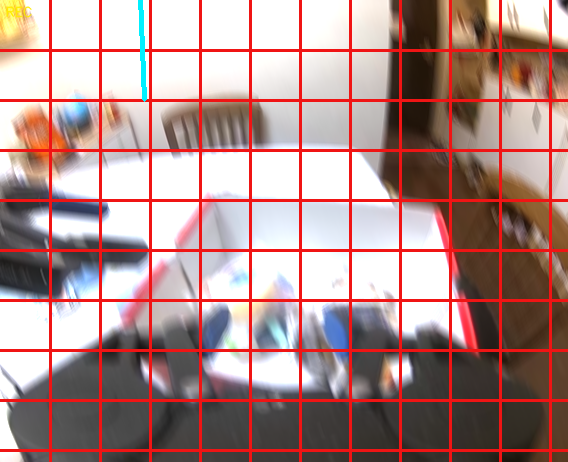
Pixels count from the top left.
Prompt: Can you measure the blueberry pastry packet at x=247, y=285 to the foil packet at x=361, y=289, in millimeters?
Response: 119

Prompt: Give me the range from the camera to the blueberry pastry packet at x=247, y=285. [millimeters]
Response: 241

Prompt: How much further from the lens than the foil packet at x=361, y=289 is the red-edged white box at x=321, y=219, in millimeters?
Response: 50

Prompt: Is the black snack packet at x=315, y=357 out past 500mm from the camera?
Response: no

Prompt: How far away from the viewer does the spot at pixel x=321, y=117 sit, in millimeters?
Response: 1225

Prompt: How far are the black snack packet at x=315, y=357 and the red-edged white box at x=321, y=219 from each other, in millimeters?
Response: 161

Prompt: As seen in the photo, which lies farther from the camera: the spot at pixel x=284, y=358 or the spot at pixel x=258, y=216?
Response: spot at pixel x=258, y=216

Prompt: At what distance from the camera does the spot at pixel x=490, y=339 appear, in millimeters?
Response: 547

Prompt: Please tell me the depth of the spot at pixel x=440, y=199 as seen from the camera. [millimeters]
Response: 1843

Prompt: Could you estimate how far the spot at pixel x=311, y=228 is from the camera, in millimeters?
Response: 335

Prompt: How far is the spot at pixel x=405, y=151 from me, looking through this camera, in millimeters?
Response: 2424

